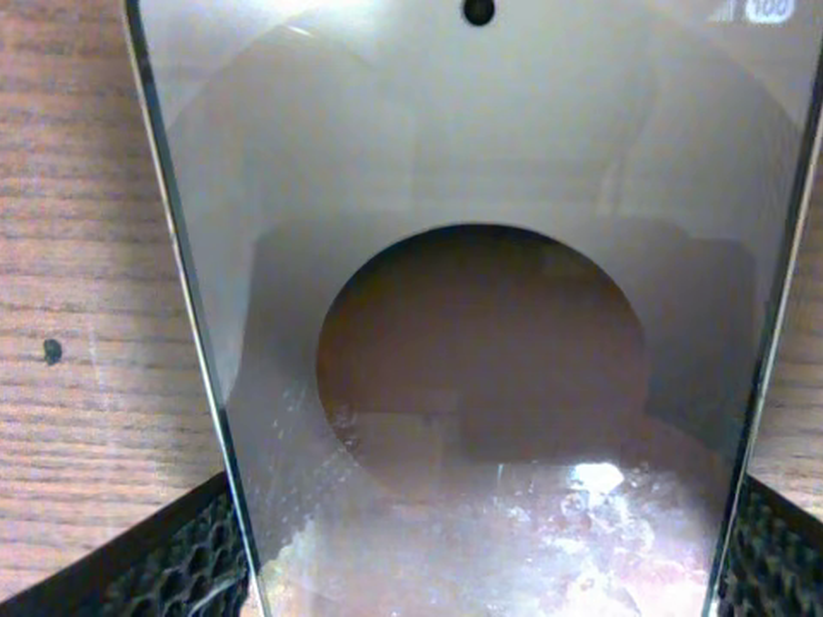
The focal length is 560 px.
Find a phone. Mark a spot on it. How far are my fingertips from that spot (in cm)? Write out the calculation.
Where the fingertips would meet: at (482, 506), depth: about 9.5 cm
Phone: at (486, 182), depth: about 7.1 cm
Ahead = object depth - fingertip depth = 7.1 - 9.5 = -2.4 cm
Right of the fingertips: about 0.1 cm
Down from the fingertips: about -5.0 cm
Total distance = sqrt(ahead^2 + right^2 + down^2) = sqrt((-2.4)^2 + 0.1^2 + (-5.0)^2) = 5.5 cm
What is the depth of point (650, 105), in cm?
6.8
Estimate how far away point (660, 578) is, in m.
0.092
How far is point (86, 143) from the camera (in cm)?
7.3
